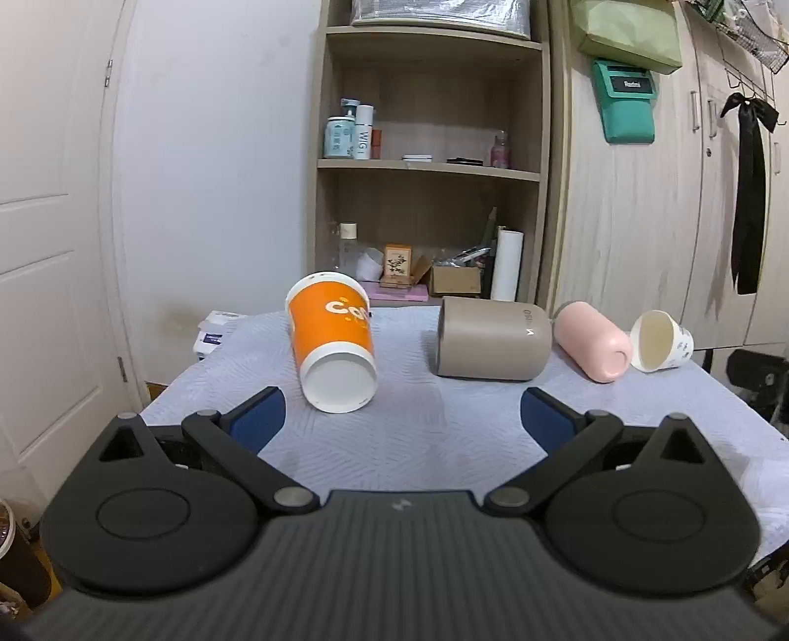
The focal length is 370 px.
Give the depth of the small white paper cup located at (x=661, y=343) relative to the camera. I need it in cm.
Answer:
35.0 centimeters
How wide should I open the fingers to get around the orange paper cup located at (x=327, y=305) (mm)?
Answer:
66 millimeters
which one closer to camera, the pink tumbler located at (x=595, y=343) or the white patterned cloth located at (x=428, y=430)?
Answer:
the white patterned cloth
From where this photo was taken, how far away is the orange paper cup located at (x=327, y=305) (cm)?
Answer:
32.2 centimeters
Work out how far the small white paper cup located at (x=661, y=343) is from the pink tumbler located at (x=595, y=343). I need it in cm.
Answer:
10.7 centimeters
